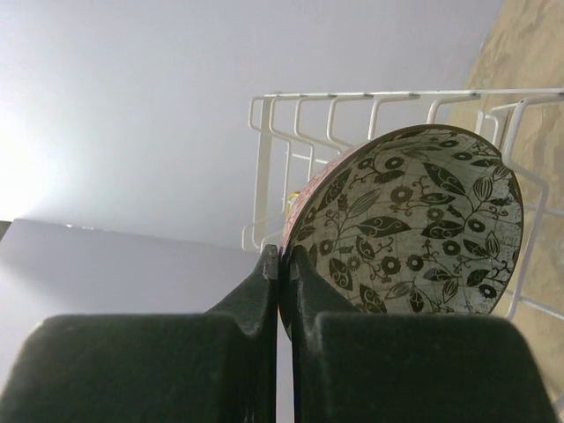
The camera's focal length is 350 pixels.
The estimated depth of the bowl @ (422,228) from the camera is 17 cm.
The additional distance from the camera to the point at (441,172), beyond the point at (284,279), is 5 cm.
In camera coordinates, the point at (294,166) has a depth of 56 cm.
The 3D distance between the point at (85,204) and the bowl @ (422,228) comes to 78 cm.
Taking the point at (149,129) as the reference, the point at (85,204) is farther away by 23 cm.
